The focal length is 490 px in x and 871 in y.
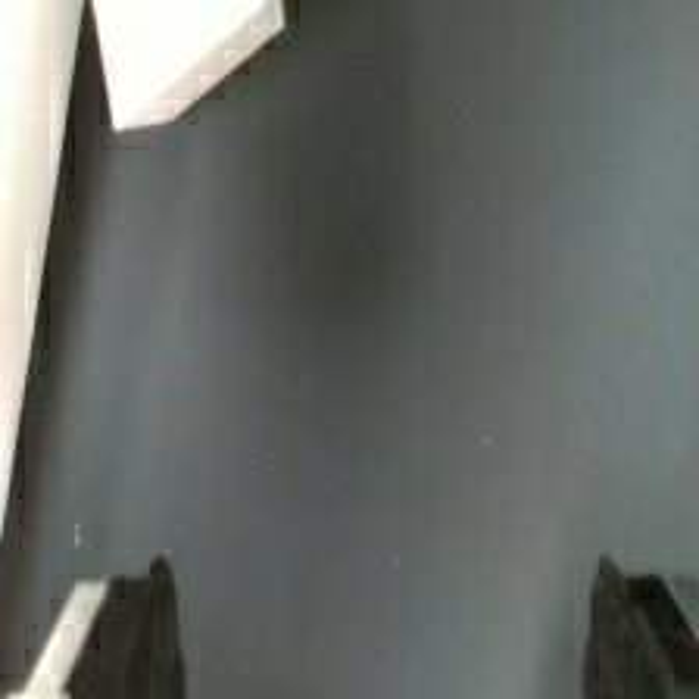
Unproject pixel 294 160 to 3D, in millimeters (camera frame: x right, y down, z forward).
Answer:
(-17, -29, 139)

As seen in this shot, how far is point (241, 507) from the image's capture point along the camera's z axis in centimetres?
15.4

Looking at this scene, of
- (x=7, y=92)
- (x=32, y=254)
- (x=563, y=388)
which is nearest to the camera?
(x=7, y=92)

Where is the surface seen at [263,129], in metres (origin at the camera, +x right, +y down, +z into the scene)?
(-0.025, -0.034, 0.137)

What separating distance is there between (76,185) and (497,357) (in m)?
0.124

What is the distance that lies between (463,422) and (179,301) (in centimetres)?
8.7

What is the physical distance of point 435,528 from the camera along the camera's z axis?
157 millimetres

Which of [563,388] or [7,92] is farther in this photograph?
[563,388]

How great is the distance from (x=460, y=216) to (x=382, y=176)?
0.077ft

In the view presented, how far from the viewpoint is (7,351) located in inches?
5.05

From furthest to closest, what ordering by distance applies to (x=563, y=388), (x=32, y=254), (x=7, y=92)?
(x=563, y=388), (x=32, y=254), (x=7, y=92)

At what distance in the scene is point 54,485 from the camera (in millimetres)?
151

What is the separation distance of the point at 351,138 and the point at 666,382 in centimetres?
10.4

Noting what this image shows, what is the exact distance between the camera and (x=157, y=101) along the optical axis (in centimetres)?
10.5

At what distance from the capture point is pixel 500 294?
0.479ft

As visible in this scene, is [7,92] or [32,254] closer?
[7,92]

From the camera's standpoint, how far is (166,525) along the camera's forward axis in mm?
154

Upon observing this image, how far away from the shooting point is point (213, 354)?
0.480 feet

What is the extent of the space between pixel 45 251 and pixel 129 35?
0.056 metres

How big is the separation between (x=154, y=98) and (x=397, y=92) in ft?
0.211

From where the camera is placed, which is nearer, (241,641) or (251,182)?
(251,182)

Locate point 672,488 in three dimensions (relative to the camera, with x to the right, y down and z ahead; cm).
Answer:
(10.0, 2.6, 15.6)

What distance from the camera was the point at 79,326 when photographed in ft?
0.473
